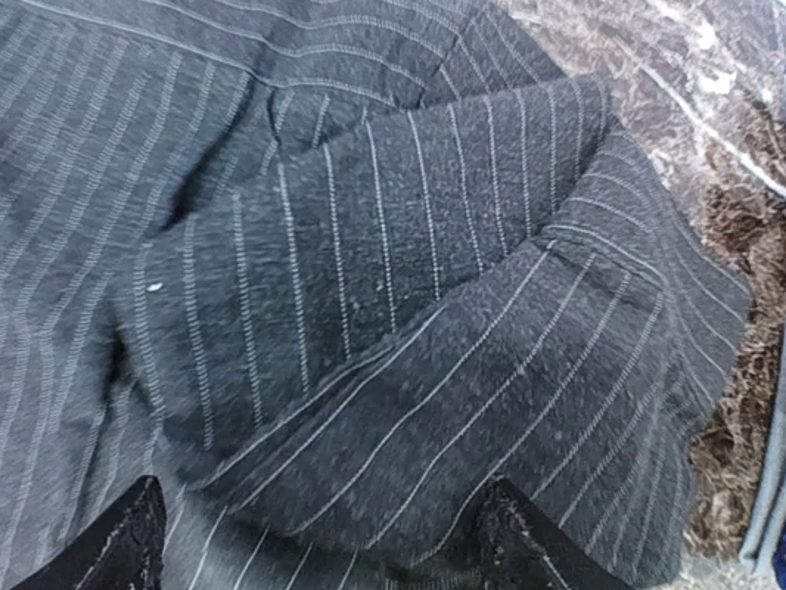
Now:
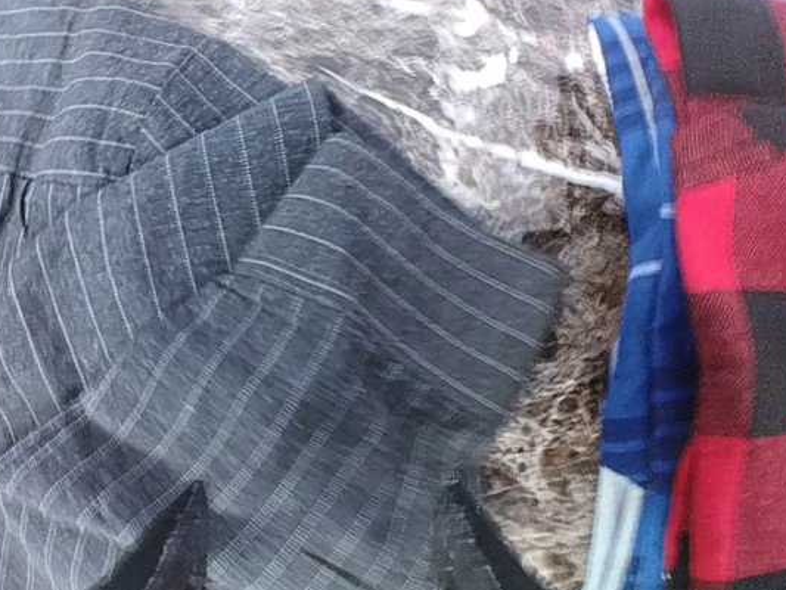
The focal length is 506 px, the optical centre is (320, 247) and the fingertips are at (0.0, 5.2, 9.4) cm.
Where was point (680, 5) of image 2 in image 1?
out of view
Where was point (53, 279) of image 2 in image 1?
[339, 193]
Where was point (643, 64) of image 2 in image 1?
out of view
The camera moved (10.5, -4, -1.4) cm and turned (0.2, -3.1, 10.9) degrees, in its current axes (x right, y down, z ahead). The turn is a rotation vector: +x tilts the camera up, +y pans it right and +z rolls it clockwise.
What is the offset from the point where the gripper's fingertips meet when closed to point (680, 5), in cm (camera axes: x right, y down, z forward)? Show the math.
Match in image 1: out of view, so can't triangulate
Estimated depth: about 10.8 cm
Right of the camera: about 10.4 cm
Down from the camera: about -7.0 cm
From the fingertips = (right, down, depth) - fingertips = (10.4, -7.0, 10.8) - (0.0, 5.2, 9.4) = (10.4, -12.2, 1.4) cm
Between the fingers? no
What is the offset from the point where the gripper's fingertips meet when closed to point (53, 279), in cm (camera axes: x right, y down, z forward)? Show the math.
Match in image 1: (339, 193)
Lens distortion: too large to triangulate
Estimated depth: about 15.3 cm
Right of the camera: about -8.9 cm
Down from the camera: about 1.1 cm
From the fingertips = (right, down, depth) - fingertips = (-8.9, 1.1, 15.3) - (0.0, 5.2, 9.4) = (-8.9, -4.1, 5.9) cm
Between the fingers? no
